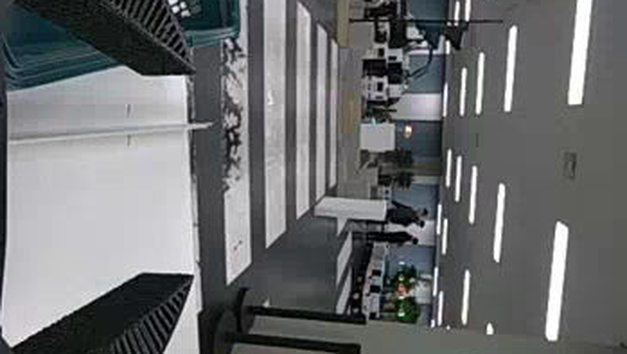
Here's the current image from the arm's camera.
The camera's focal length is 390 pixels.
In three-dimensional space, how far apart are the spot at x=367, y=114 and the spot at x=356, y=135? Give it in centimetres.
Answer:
202.5 cm
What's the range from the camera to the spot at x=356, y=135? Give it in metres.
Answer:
7.670 m
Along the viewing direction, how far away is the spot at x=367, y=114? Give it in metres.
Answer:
9.500 m
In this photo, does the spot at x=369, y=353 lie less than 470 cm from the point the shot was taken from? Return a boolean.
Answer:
True
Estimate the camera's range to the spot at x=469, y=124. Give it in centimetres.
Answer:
886.9 cm
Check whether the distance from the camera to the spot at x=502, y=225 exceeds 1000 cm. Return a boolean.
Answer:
False
